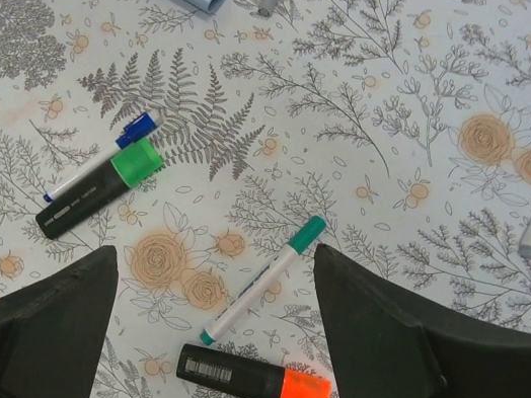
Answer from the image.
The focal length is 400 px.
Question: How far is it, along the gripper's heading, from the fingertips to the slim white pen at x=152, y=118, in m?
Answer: The gripper's remaining advance to be level with the slim white pen at x=152, y=118 is 0.175 m.

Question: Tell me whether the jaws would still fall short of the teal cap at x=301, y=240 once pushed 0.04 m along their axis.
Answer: yes

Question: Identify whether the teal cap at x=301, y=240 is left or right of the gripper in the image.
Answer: Aligning the TCP with the teal cap at x=301, y=240 requires a shift to the right.

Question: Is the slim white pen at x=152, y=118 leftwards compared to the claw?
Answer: yes

